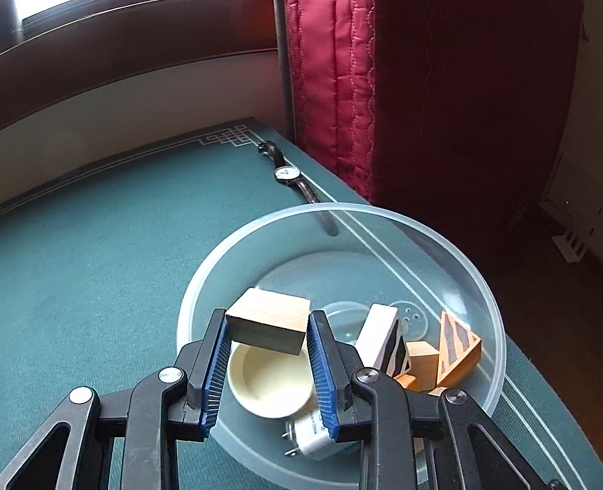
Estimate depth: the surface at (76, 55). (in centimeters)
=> 26.3 centimeters
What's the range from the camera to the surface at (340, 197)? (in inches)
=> 13.0 inches
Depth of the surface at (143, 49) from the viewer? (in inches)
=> 12.5 inches
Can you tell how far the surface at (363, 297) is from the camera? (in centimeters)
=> 23.6 centimeters
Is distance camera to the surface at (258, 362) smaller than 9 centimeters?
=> No
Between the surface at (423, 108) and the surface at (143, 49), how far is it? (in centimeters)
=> 38.1 centimeters
